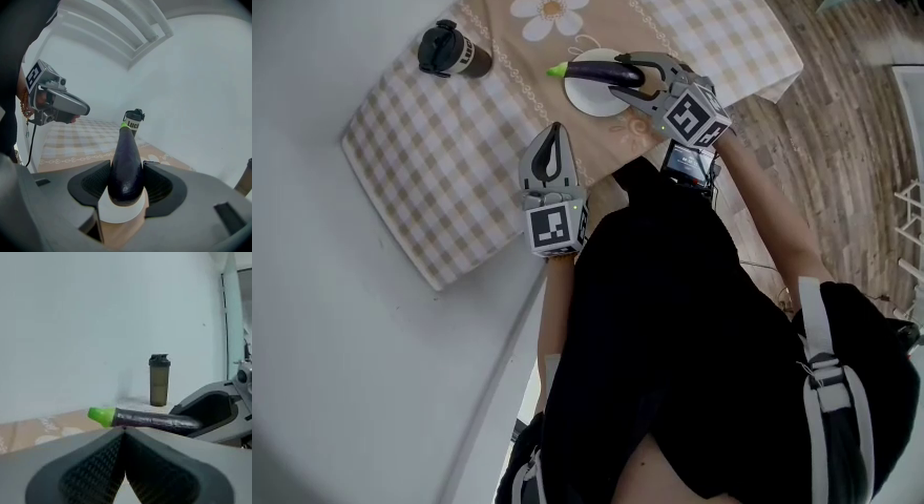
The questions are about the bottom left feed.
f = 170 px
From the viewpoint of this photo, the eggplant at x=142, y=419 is 20.6cm away.
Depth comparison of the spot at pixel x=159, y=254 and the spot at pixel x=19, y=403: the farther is the spot at pixel x=159, y=254.
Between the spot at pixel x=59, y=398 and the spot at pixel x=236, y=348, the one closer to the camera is the spot at pixel x=59, y=398.
